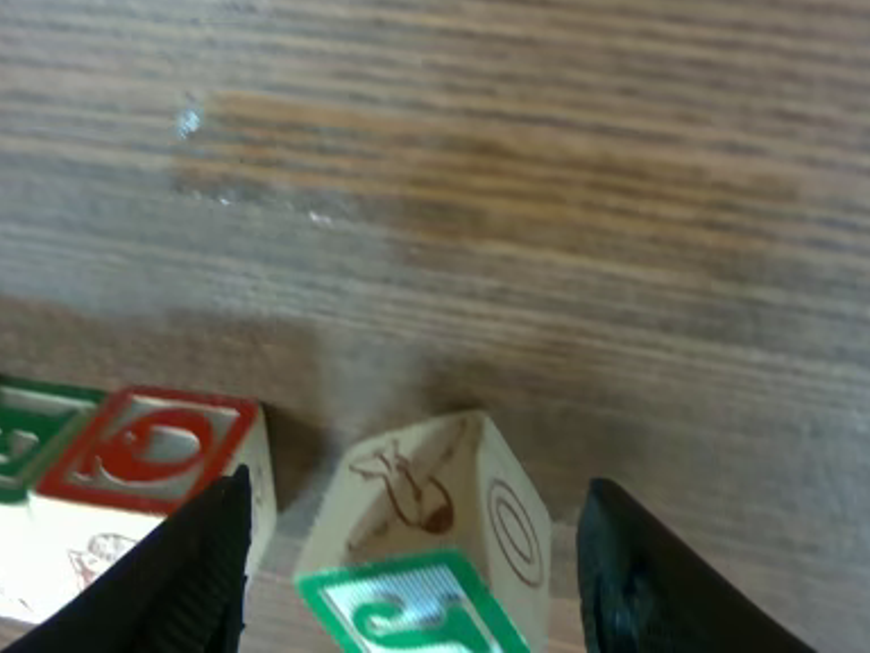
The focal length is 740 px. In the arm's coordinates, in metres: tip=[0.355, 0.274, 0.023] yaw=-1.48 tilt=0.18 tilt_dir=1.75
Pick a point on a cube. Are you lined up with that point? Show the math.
Cube: at (424, 570)
Going straight down, the gripper lands at: (449, 368)
Gap right in the image ≈ 0.001 m
Gap up in the image ≈ -0.009 m
Image right, in the arm's axes = (cos(yaw), sin(yaw)) = (cos(-1.48), sin(-1.48)) = (0.091, -0.996)
Image up, in the arm's axes = (-sin(yaw), cos(yaw)) = (0.996, 0.091)
Move = gap right × image right + gap up × image up = 0.001 × (0.091, -0.996) + (-0.009) × (0.996, 0.091) = (-0.009, -0.002) m
Goal = tip + move = (0.355, 0.274) + (-0.009, -0.002) = (0.346, 0.272) m
Distance to move = √((-0.009)² + (-0.002)²) = 0.009 m
Lined up (within 0.02 m)? 0.009 < 0.02, so yes
